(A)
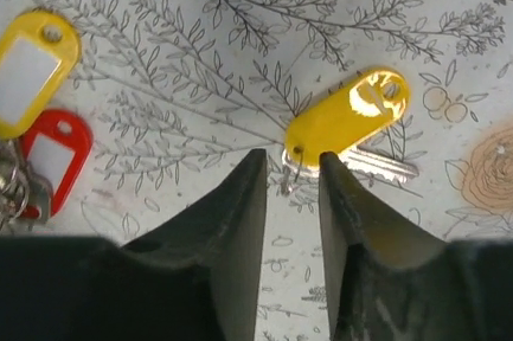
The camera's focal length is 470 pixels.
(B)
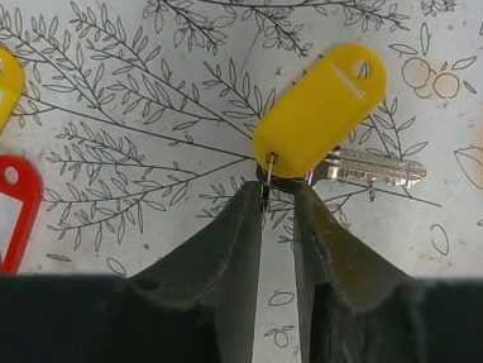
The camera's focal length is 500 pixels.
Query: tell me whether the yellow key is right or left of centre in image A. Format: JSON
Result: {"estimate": "left"}
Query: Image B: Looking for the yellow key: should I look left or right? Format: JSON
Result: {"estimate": "right"}
